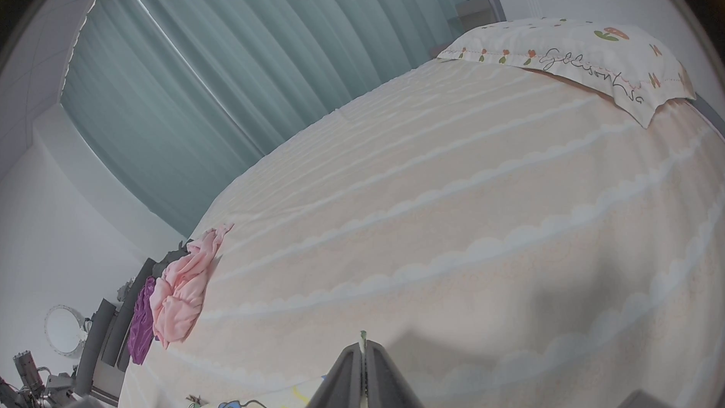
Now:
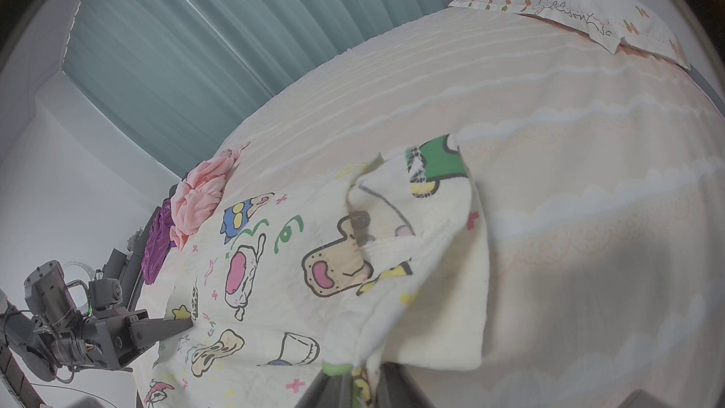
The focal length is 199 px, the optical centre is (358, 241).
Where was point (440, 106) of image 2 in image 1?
[466, 286]
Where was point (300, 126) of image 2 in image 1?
[282, 238]
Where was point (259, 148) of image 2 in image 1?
[240, 246]
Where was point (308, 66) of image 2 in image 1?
[297, 125]
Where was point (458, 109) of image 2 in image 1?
[492, 300]
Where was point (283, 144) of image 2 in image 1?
[263, 262]
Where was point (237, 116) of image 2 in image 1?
[227, 173]
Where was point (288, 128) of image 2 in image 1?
[270, 230]
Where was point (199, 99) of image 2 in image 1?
[190, 153]
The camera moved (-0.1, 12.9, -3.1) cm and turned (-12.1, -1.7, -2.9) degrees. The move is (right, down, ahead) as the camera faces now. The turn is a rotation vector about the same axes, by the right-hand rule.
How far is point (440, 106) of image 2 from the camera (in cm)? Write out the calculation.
Same point in image 1: (466, 286)
Lens distortion: too large to triangulate
Estimated depth ≈ 15.0 cm
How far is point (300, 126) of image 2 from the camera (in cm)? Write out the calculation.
Same point in image 1: (282, 238)
Lens distortion: too large to triangulate
Estimated depth ≈ 30.7 cm
